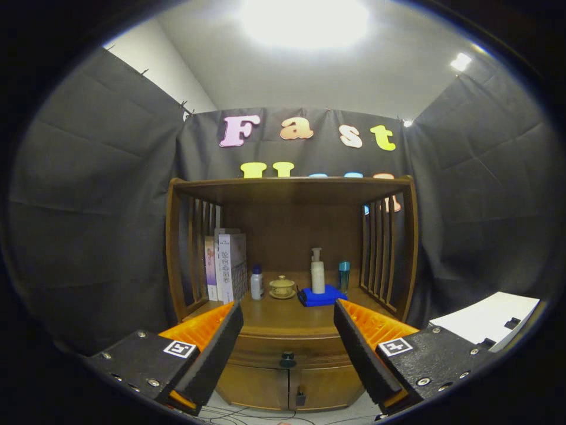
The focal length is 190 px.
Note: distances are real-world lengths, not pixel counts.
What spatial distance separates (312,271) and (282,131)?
106.3cm

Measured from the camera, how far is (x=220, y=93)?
216.8cm

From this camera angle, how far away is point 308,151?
1175mm

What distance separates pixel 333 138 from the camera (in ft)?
3.93

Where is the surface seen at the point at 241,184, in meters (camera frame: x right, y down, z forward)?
(-0.087, -0.068, 0.397)

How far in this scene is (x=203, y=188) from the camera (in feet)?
1.38

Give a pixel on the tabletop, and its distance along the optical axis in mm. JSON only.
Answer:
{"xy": [287, 319], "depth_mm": 430}

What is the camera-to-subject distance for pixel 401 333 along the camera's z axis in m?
0.07

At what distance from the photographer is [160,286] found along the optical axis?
0.84 m

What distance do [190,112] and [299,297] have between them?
1.81m

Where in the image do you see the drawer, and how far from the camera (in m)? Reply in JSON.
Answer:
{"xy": [287, 352], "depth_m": 0.322}

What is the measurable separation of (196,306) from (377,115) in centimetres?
178.3

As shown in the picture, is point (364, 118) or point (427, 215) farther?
point (364, 118)

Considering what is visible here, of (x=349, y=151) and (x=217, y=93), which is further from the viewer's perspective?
(x=217, y=93)

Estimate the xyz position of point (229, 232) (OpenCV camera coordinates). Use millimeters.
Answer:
(-162, 69, 561)

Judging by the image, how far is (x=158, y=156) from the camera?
3.446 ft

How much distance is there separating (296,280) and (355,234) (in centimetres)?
29.8

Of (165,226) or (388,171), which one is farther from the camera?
(388,171)

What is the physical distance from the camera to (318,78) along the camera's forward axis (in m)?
1.80
